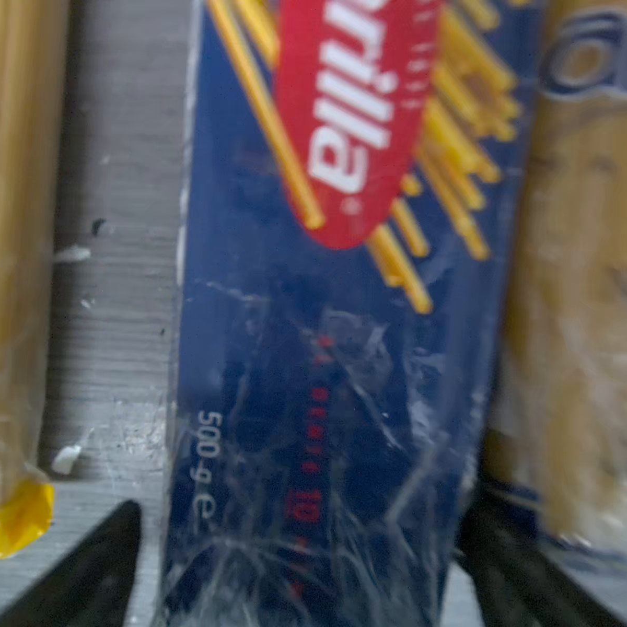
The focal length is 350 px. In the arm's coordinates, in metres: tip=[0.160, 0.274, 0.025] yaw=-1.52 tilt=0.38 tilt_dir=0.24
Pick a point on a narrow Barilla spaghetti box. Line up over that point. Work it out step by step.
Narrow Barilla spaghetti box: at (361, 105)
Where the gripper would land: (305, 515)
Error right in the image ≈ 0.013 m
Error up in the image ≈ 0.090 m
Image right, in the arm's axes = (cos(yaw), sin(yaw)) = (cos(-1.52), sin(-1.52)) = (0.051, -0.999)
Image up, in the arm's axes = (-sin(yaw), cos(yaw)) = (0.999, 0.051)
Move = error right × image right + error up × image up = 0.013 × (0.051, -0.999) + 0.090 × (0.999, 0.051) = (0.091, -0.008) m
Goal = tip + move = (0.160, 0.274) + (0.091, -0.008) = (0.251, 0.266) m
Length of the move = √(0.091² + (-0.008)²) = 0.091 m
Lined up before the move (within 0.02 m)? 0.091 ≥ 0.02, so no
